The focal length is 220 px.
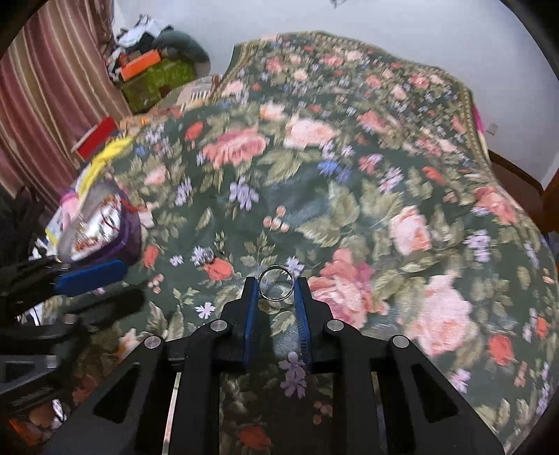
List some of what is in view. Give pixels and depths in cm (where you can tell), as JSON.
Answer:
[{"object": "floral bedspread", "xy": [349, 196], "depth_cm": 14.9}, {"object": "silver ring", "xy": [276, 282]}]

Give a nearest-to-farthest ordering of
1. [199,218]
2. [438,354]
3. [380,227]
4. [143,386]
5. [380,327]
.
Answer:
[143,386], [438,354], [380,327], [380,227], [199,218]

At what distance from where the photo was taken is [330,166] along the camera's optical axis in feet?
0.512

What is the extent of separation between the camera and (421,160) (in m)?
0.158

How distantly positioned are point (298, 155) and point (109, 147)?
18.26 inches

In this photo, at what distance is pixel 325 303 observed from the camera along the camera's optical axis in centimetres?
9.6

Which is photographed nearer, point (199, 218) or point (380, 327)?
point (380, 327)

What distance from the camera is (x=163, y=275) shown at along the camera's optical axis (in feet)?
0.500

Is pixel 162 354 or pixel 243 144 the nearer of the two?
pixel 162 354

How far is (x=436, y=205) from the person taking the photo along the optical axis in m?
0.133

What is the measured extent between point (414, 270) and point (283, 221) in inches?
3.91

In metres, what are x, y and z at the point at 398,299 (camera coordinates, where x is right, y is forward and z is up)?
(0.078, 0.112, -0.041)

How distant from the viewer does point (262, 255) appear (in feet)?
0.507

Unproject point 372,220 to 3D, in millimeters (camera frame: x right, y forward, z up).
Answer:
(71, 142, 8)

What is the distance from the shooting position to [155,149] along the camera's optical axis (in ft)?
0.816

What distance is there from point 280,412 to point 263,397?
0.048 feet

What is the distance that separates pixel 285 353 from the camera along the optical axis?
11.7 cm

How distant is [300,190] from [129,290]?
0.132m
